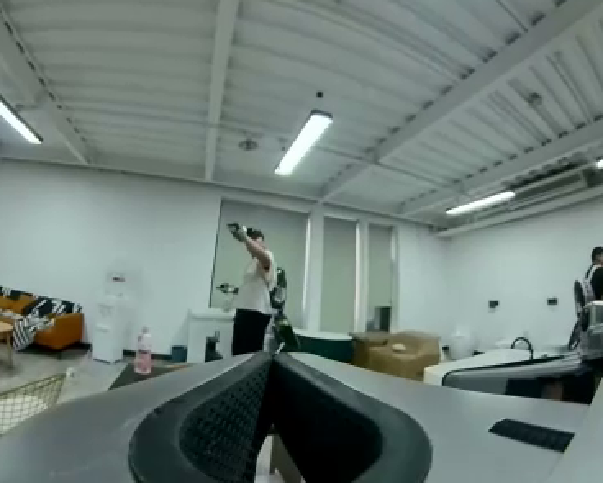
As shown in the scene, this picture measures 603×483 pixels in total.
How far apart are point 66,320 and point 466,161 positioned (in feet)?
18.044

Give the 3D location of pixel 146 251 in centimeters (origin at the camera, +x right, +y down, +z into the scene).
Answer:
(-220.1, 15.6, 310.7)

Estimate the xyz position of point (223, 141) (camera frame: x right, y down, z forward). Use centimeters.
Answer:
(-92.6, -122.5, 276.2)

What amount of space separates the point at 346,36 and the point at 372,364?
346.7 centimetres

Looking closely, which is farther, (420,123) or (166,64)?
(420,123)

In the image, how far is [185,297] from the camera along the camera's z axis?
3242 millimetres

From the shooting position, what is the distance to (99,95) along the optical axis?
174.7 centimetres

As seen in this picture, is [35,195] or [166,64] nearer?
[166,64]

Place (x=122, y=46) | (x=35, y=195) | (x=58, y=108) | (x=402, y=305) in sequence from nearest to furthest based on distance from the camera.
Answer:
(x=122, y=46)
(x=58, y=108)
(x=35, y=195)
(x=402, y=305)

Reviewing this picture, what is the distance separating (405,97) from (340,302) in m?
3.249

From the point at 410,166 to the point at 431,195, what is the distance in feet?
3.667

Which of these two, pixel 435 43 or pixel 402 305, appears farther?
pixel 402 305

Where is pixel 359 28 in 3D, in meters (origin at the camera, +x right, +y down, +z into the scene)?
(0.440, -1.429, 1.354)

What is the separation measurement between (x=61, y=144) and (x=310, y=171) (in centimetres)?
379.9

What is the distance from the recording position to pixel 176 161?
10.526 ft

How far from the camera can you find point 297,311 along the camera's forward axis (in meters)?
3.943

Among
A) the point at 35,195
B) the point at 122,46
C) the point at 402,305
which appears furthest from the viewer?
the point at 402,305

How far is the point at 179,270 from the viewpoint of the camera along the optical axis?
3.265 metres

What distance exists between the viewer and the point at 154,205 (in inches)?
127.85

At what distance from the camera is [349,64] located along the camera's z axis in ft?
5.501

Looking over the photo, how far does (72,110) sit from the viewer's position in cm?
185.6

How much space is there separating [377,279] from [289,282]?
5.713ft

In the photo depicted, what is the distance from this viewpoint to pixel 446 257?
5.305 meters
